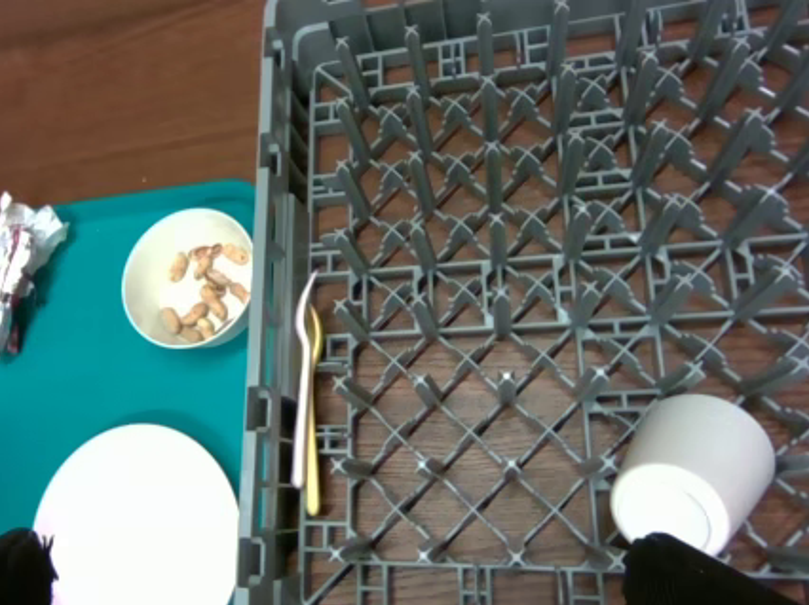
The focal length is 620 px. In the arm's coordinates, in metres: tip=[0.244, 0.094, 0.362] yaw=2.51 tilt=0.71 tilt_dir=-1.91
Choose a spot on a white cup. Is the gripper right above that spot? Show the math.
White cup: pixel (697, 467)
Spot straight below the gripper: (461, 512)
Gap right in the picture ≈ 0.124 m
Gap up in the picture ≈ 0.025 m
Picture right, in the arm's axes = (cos(yaw), sin(yaw)) = (cos(2.51), sin(2.51)) = (-0.807, 0.590)
Picture up, in the arm's axes = (-sin(yaw), cos(yaw)) = (-0.590, -0.807)
Move = gap right * picture right + gap up * picture up = 0.124 * (-0.807, 0.590) + 0.025 * (-0.590, -0.807) = (-0.115, 0.053) m
Target = tip + move = (0.244, 0.094) + (-0.115, 0.053) = (0.129, 0.147) m
Distance to move = sqrt((-0.115)^2 + 0.053^2) = 0.127 m
Lined up (within 0.02 m)? 0.127 >= 0.02, so no
